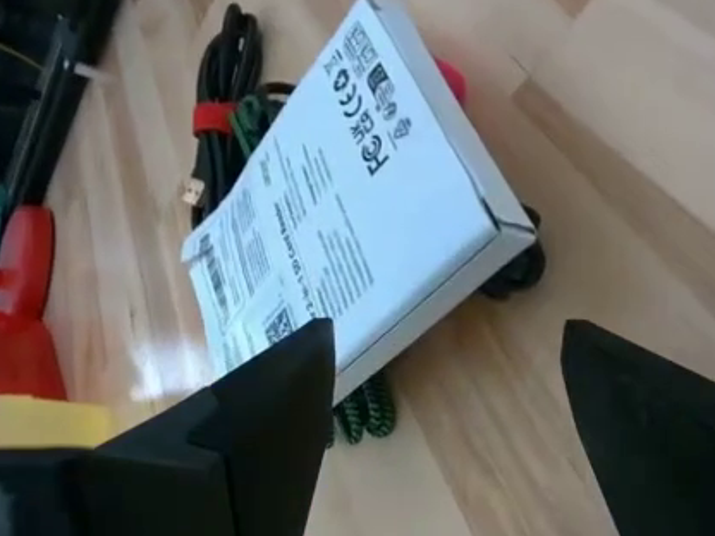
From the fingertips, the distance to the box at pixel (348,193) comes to 53 millimeters.
